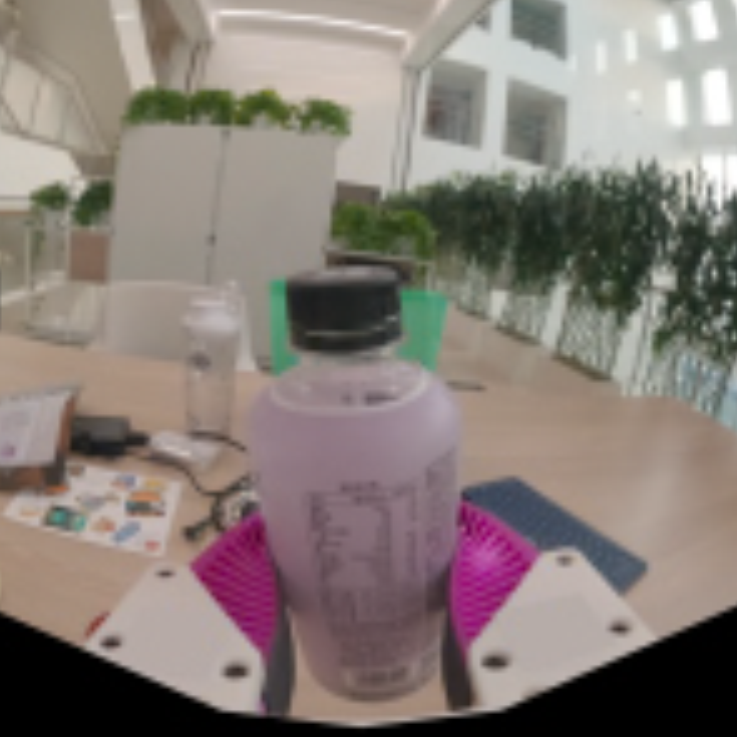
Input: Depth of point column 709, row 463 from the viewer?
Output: 72.5 centimeters
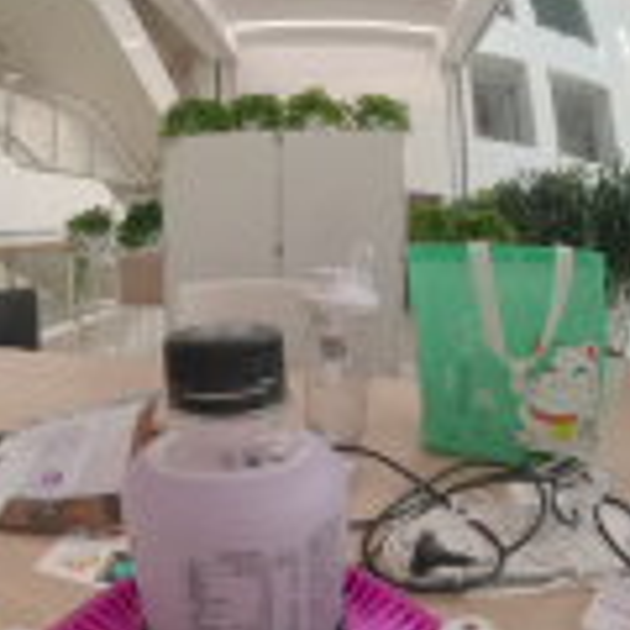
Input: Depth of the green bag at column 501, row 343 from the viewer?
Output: 49.5 centimeters
